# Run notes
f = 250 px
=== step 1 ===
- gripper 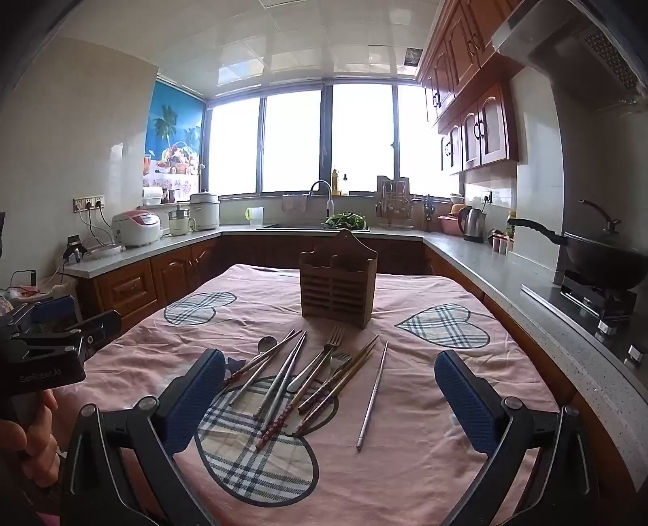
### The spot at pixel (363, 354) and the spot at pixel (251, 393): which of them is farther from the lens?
The spot at pixel (363, 354) is farther.

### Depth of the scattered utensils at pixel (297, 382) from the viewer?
Looks like 30.9 cm.

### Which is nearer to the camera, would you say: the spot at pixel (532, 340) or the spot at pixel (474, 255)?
Going with the spot at pixel (532, 340).

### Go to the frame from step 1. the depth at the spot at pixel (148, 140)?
140.8 cm from the camera.

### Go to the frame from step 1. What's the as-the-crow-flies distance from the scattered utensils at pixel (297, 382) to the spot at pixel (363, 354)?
It's about 12.1 cm.

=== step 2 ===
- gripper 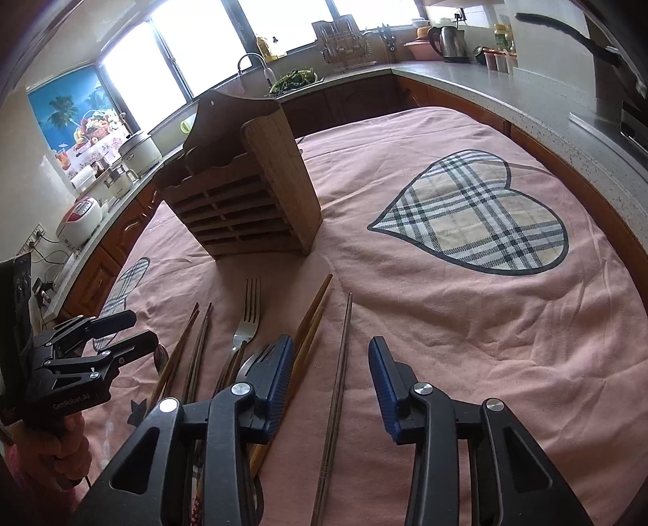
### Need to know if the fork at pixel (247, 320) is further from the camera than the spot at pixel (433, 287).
yes

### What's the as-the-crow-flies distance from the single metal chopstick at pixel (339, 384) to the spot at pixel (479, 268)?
Best guess: 13.4 cm.

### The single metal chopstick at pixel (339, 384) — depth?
15.2 cm or so.

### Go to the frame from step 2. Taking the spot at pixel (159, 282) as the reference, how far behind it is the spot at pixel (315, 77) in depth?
It's 75.1 cm farther away.

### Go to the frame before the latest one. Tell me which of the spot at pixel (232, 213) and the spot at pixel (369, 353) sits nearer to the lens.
The spot at pixel (369, 353) is the nearer one.

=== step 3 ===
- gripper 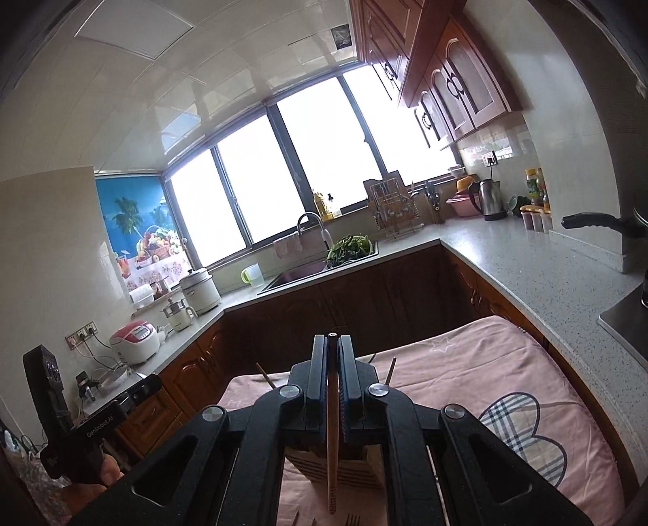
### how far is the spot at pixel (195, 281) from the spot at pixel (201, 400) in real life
~85.7 cm

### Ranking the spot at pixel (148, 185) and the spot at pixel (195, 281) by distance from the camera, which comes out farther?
It's the spot at pixel (148, 185).

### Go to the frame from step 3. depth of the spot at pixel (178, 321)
Close to 143.5 cm.

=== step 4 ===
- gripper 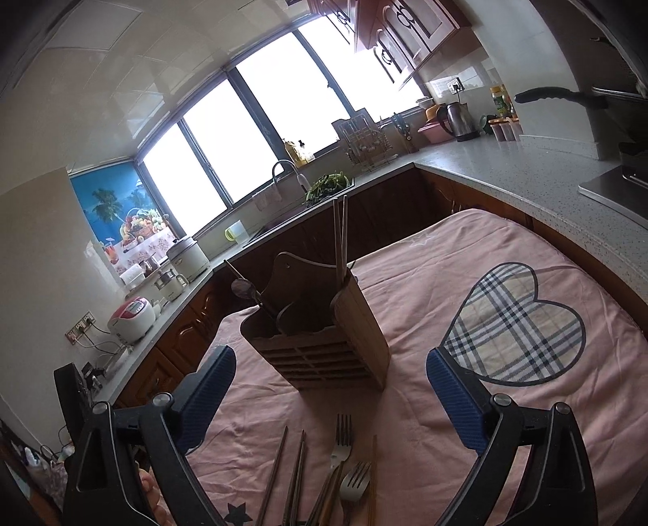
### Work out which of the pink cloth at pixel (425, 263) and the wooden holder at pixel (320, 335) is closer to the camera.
That would be the wooden holder.

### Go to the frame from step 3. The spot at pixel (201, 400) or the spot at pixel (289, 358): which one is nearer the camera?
the spot at pixel (201, 400)

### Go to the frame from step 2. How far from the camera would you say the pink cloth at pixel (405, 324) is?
The pink cloth at pixel (405, 324) sits about 16.5 cm away.

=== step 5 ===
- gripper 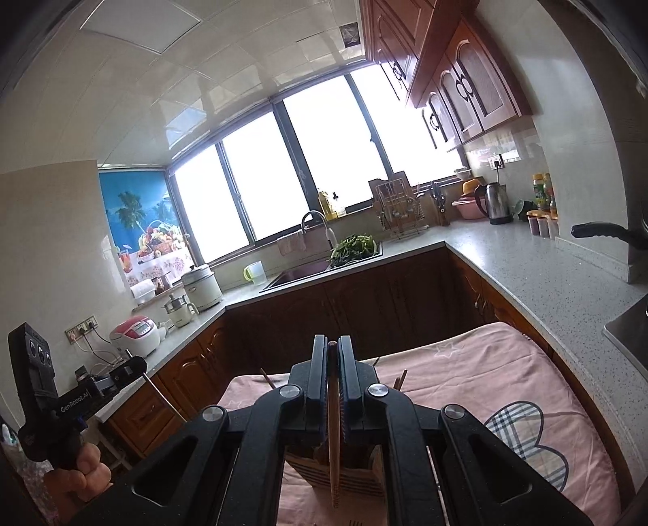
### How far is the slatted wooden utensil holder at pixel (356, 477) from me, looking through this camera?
Around 22.7 cm.

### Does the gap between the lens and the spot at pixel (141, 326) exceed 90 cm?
yes

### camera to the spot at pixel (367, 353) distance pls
Close to 149.6 cm.

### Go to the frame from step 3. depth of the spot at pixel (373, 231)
177.3 cm from the camera.

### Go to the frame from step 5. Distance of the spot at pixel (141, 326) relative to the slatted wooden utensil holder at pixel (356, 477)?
About 137.7 cm, straight-line.

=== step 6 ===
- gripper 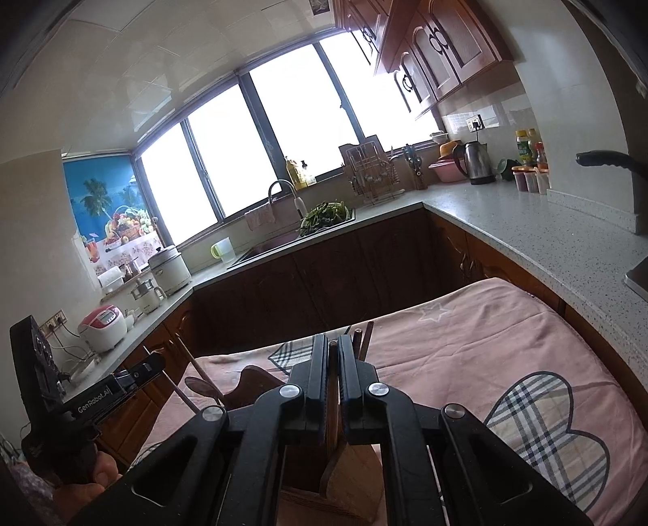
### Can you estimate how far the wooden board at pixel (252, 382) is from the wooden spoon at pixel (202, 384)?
Around 6.5 cm, point to point.

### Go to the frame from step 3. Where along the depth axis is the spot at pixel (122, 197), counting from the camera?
The depth is 154.6 cm.

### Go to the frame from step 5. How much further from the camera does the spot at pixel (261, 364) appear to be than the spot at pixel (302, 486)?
Around 138.7 cm deeper.

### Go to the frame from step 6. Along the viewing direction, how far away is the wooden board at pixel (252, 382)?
18.2 cm or so.

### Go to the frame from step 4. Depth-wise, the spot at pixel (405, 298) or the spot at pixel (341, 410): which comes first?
Looks like the spot at pixel (341, 410).

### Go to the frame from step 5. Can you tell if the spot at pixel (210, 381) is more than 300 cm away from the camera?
no

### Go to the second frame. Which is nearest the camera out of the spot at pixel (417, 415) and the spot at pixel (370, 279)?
I'd say the spot at pixel (417, 415).

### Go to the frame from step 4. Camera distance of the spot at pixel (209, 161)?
It's 193.1 cm away.

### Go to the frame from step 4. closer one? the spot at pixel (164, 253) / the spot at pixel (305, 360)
The spot at pixel (305, 360) is closest.

